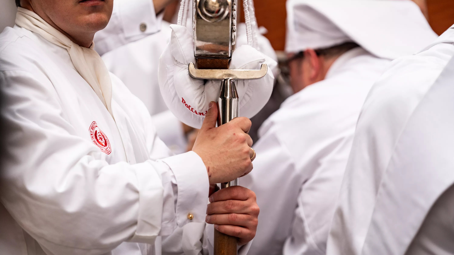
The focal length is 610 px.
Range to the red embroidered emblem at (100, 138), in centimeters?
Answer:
105.8 cm
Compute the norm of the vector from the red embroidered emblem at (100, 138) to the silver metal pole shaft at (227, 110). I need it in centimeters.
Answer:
22.9 cm
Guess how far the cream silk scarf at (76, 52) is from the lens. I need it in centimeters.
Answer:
109.9 cm
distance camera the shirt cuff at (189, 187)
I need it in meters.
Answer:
0.992 m
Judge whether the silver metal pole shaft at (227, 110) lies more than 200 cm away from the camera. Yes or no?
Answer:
no
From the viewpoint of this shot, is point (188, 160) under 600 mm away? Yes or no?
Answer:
no
